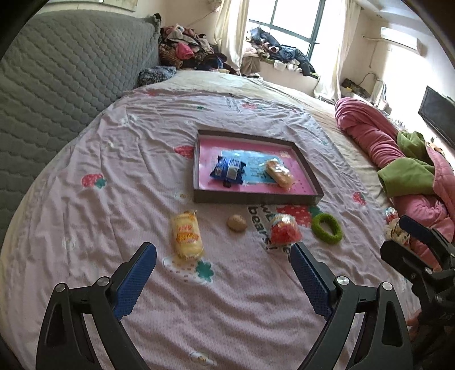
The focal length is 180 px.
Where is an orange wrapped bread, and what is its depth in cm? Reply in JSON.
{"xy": [279, 174], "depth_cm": 40.1}
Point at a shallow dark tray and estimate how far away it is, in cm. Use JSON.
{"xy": [257, 198], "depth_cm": 35.9}
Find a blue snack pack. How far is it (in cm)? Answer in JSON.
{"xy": [227, 170], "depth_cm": 38.0}
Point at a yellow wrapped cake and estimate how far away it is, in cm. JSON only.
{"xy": [187, 235], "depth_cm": 26.5}
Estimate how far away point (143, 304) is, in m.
0.193
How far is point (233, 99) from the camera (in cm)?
78.6
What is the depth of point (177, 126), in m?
0.514
